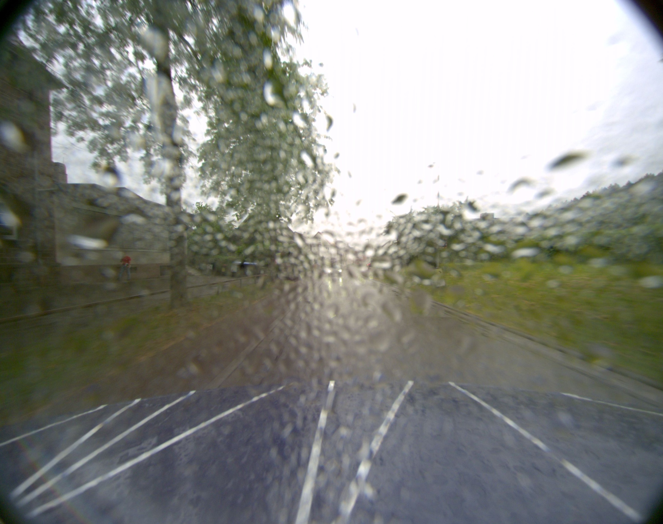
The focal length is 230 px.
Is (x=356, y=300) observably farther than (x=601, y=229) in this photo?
No

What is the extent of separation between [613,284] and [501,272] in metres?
5.78

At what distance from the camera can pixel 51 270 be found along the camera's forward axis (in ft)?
35.3

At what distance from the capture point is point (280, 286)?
1508 centimetres

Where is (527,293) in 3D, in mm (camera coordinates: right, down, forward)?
(6546, 969, 7811)

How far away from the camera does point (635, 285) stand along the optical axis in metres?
6.19

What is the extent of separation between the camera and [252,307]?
28.6 feet

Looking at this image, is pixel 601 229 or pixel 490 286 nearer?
pixel 490 286

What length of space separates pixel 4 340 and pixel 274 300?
23.4 feet

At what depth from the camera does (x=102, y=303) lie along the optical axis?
8.42 metres

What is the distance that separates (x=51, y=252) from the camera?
35.5 feet

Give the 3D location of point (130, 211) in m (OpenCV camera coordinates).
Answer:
(-13.04, -3.39, 14.97)

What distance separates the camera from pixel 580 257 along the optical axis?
13600 millimetres

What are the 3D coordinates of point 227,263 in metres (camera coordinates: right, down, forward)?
(-10.09, -0.13, 22.32)

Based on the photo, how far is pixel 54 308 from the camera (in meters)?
7.53

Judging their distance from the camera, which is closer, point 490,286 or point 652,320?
point 652,320

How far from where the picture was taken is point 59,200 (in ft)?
36.6

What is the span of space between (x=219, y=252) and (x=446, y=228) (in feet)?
69.7

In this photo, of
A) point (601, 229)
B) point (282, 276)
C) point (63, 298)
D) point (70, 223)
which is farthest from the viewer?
point (282, 276)

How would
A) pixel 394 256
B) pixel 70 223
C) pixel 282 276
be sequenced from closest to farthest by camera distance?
pixel 70 223, pixel 282 276, pixel 394 256

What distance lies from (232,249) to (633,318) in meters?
30.4

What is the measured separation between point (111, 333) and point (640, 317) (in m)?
11.1

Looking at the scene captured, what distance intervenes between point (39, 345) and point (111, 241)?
12.3 meters
